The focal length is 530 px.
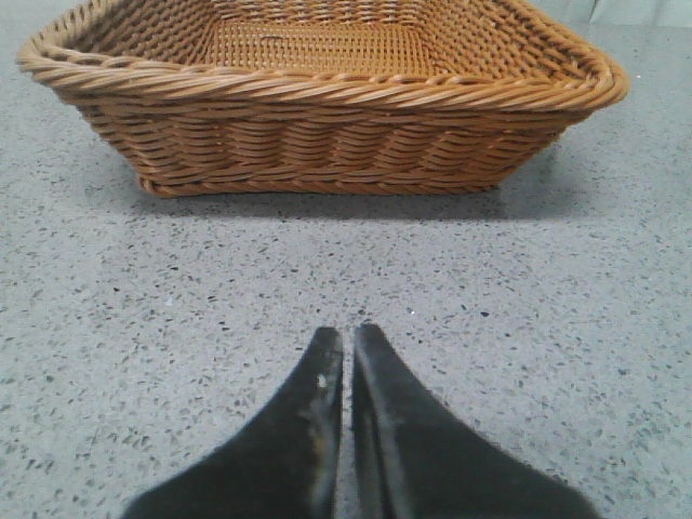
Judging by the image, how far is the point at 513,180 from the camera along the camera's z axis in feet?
0.910

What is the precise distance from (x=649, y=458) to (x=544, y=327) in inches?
2.05

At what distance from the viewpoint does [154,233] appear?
220 mm

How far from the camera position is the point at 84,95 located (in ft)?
0.628

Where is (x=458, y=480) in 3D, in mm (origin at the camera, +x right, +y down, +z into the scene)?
(12, 26, 58)

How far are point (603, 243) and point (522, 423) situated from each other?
0.368ft

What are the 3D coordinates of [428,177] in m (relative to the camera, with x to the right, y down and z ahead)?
(0.037, -0.027, 0.241)

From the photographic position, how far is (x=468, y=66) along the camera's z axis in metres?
0.337

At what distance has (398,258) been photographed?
216 mm

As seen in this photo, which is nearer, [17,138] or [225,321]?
[225,321]

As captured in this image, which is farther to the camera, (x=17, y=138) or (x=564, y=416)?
(x=17, y=138)

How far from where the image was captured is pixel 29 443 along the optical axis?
0.463 ft

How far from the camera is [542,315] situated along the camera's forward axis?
7.64 inches

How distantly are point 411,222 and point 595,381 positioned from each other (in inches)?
3.89

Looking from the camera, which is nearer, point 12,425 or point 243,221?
point 12,425

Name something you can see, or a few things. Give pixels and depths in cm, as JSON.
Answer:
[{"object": "brown basket", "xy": [325, 120], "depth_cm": 20.2}]

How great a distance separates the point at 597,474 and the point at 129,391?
0.132 meters

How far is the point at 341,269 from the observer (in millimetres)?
208
